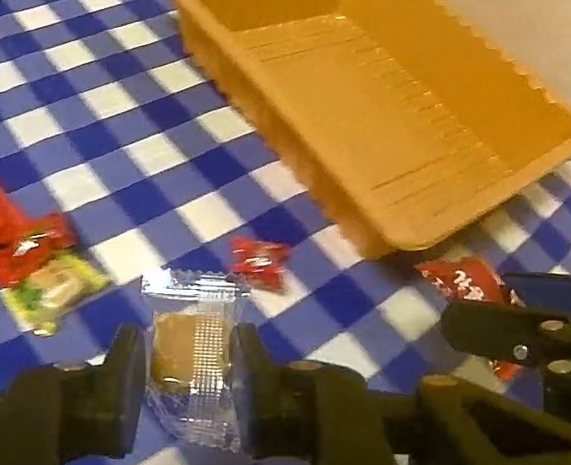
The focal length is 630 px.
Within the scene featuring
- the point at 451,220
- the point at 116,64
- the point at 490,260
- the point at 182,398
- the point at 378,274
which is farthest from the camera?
the point at 116,64

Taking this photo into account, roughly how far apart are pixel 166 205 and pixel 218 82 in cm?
11.0

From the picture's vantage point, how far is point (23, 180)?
0.336m

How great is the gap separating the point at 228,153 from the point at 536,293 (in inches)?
8.85

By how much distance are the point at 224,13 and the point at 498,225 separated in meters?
0.251

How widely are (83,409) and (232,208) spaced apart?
27.1 centimetres

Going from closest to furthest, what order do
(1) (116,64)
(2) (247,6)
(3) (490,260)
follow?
1. (3) (490,260)
2. (1) (116,64)
3. (2) (247,6)

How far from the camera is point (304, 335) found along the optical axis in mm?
321

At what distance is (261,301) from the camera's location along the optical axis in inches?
12.89

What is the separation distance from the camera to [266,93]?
1.093ft

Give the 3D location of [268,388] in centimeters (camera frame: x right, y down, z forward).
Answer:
(-0.2, 2.7, 10.6)

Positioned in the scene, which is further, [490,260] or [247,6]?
[247,6]

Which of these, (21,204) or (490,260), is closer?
(21,204)

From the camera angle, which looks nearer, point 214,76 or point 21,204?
point 21,204

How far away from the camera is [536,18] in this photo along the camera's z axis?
1.519 feet

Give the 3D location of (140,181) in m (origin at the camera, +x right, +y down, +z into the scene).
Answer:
(-0.084, -0.029, 0.356)

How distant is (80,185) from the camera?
34.4cm

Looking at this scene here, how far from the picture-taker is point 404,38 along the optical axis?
1.597ft

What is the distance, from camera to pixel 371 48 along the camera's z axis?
1.644ft

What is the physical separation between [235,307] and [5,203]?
8.22 inches

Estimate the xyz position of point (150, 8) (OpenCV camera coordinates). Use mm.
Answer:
(-105, -178, 468)

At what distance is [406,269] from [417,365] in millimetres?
62

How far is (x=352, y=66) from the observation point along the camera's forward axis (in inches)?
18.88
